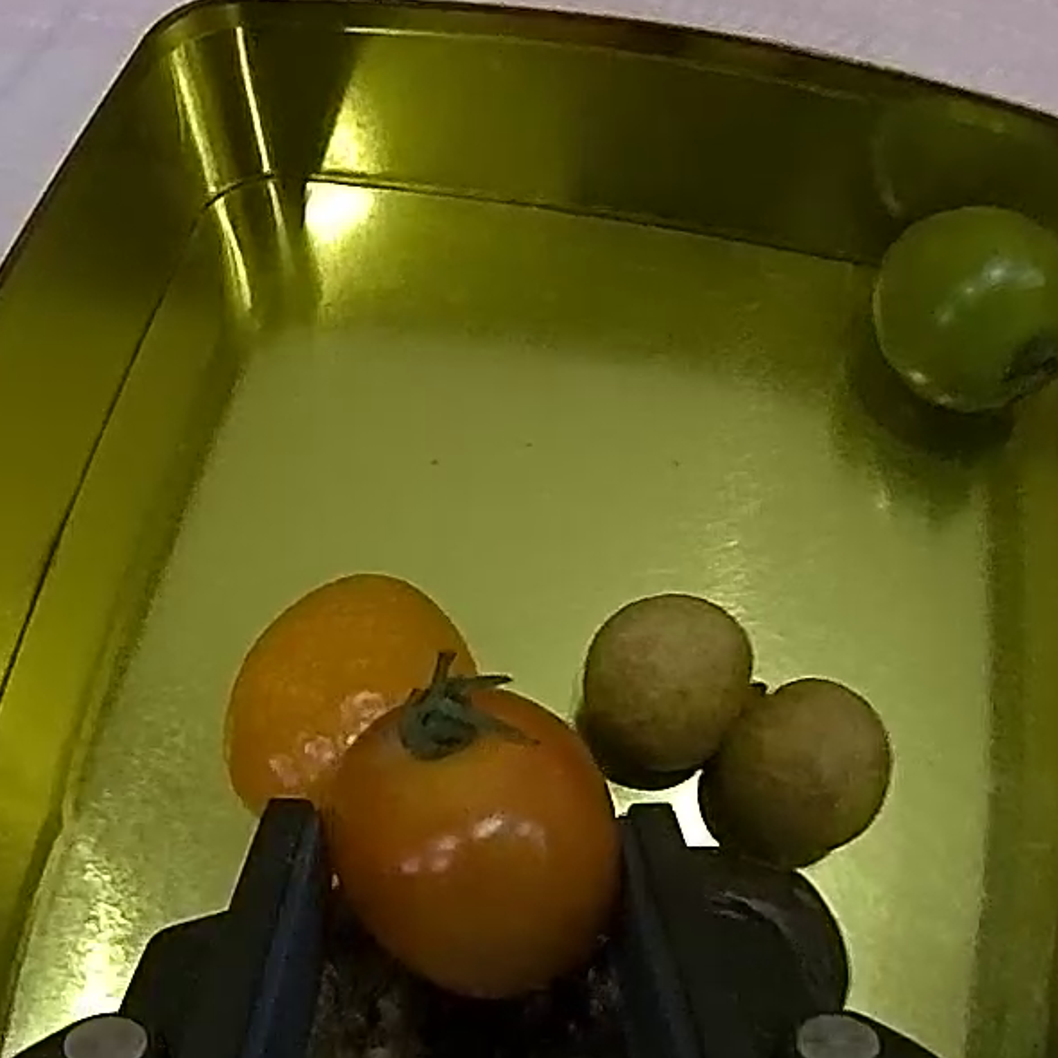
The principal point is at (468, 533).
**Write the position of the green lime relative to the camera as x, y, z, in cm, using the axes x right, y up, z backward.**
8.1, 4.2, -16.0

